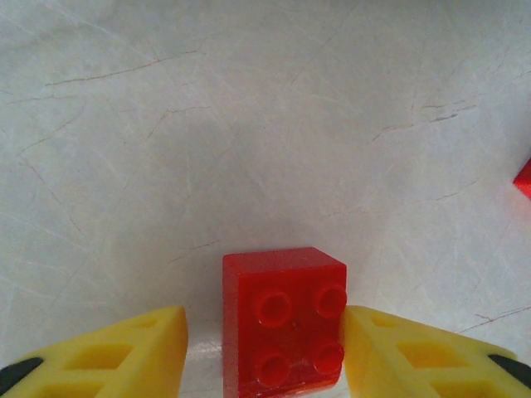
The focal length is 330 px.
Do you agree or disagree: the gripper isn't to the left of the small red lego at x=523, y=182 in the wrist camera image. disagree
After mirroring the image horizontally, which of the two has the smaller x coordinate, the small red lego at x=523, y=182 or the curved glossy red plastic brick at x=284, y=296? the small red lego
